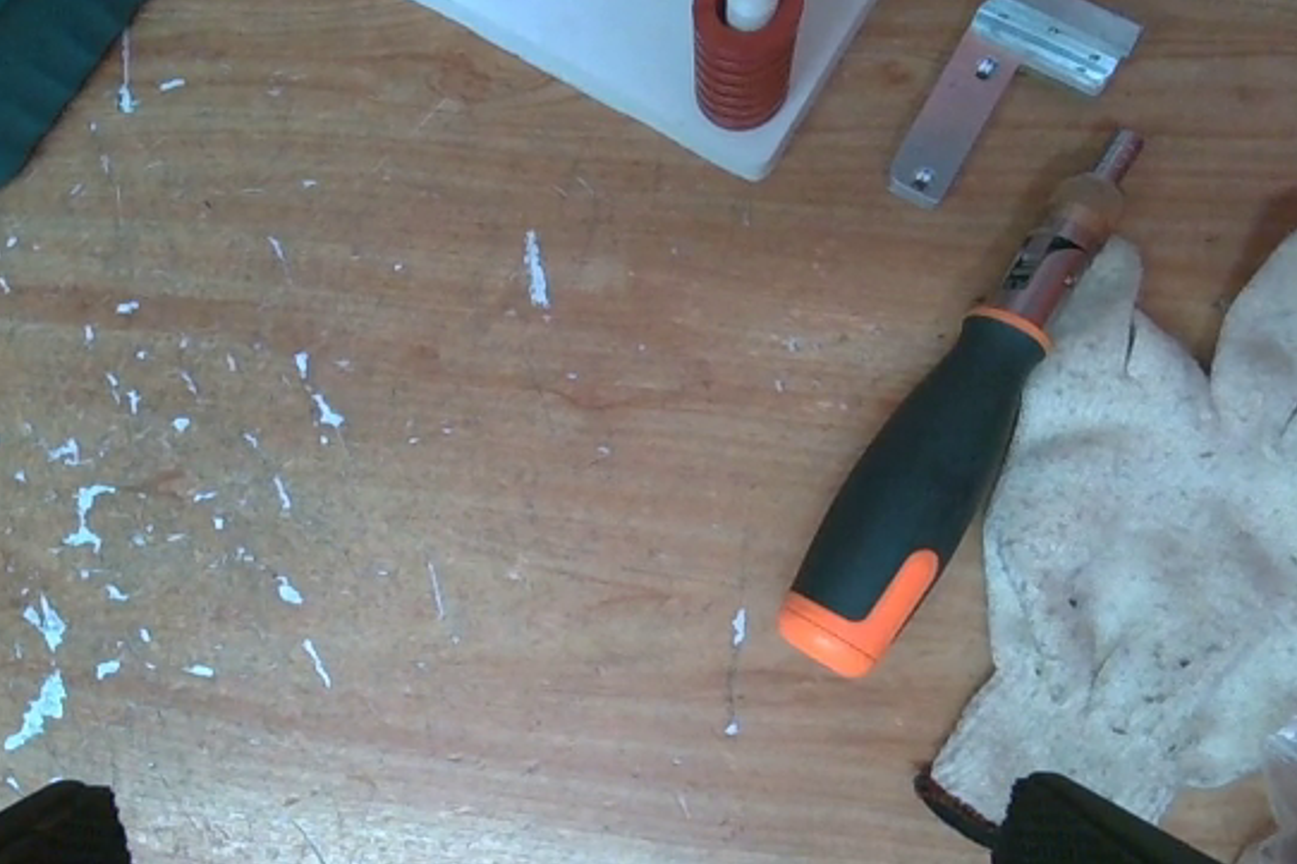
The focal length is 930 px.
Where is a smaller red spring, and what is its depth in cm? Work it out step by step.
Pixel: (743, 68)
Edge pixels: (695, 39), (795, 39)
Size in the image = 795 − 695 = 100 px
Actual size ≈ 2.7 cm
Distance from the camera = focal length × actual size ÷ size in the image = 930 × 2.7 ÷ 100 = 25.1 cm
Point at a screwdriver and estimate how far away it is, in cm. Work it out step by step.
Pixel: (903, 510)
Edge pixels: (813, 656), (1134, 134)
Size in the image = √((1134 − 813)² + (656 − 134)²) = 613 px
Actual size ≈ 18.8 cm
Distance from the camera = focal length × actual size ÷ size in the image = 930 × 18.8 ÷ 613 = 28.5 cm
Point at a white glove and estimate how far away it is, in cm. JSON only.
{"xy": [1159, 506], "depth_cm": 28.2}
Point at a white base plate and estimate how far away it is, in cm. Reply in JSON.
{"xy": [589, 3], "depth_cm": 30.8}
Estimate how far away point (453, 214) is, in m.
0.329
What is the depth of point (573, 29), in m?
0.309
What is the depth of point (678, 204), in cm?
31.7
